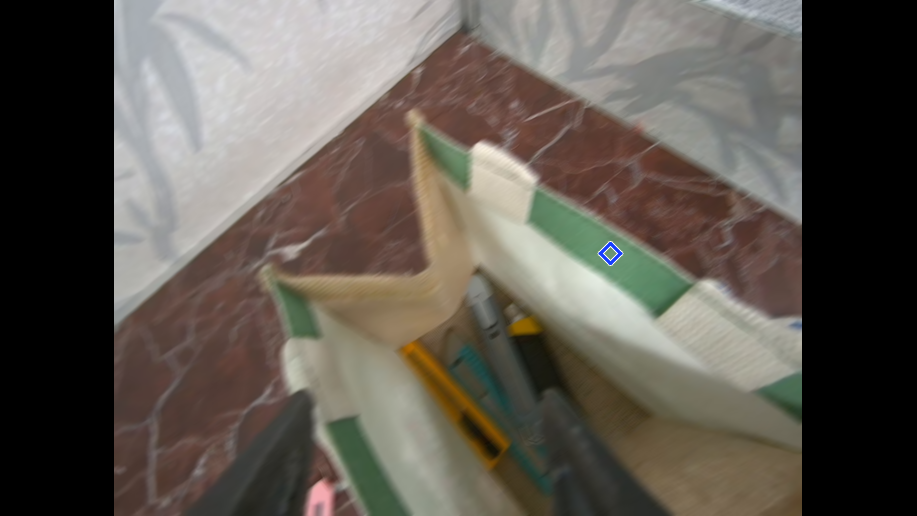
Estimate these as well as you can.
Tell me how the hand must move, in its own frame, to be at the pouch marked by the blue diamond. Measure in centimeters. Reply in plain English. The end effector reaches the pouch marked by the blue diamond with its fingertips after moving 8.5 cm to the right, 0.7 cm up and 7.0 cm forward.
